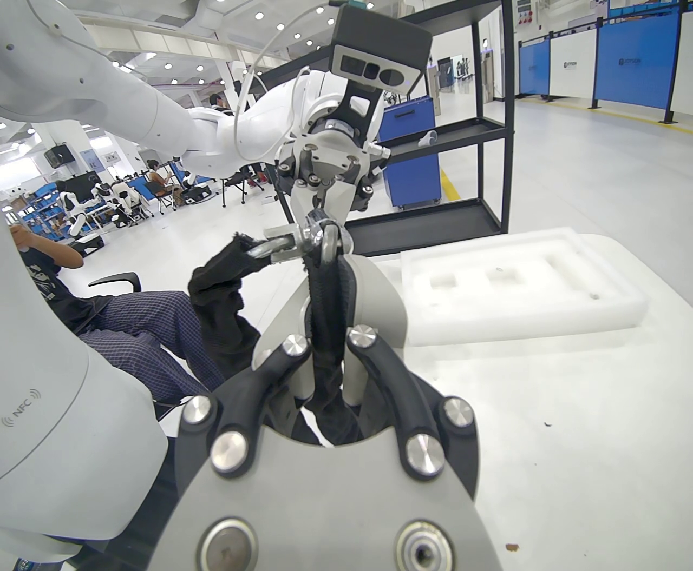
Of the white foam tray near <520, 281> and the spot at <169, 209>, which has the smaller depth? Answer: the white foam tray near <520, 281>
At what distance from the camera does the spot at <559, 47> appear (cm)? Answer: about 234.8 cm
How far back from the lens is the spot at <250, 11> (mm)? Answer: about 4848 mm
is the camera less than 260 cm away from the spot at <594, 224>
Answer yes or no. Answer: yes
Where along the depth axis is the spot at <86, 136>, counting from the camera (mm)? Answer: about 4827 mm
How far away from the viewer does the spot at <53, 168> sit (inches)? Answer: about 179.7 in
